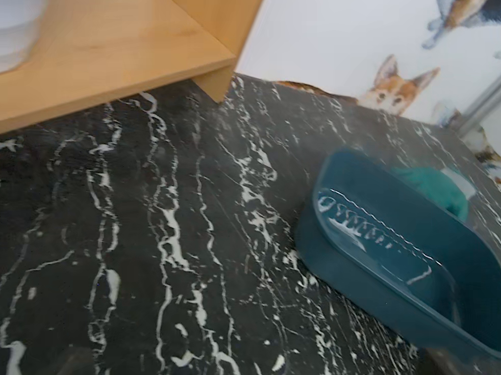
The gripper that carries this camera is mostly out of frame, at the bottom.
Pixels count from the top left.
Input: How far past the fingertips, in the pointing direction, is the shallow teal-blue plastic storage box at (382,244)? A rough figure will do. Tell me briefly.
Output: About 28 cm, forward only.
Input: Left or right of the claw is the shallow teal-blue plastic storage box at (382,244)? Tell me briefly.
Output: That's right.
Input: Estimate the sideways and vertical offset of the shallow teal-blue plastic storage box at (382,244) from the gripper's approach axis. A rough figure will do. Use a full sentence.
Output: The gripper should go 16 cm to the right and 18 cm down.
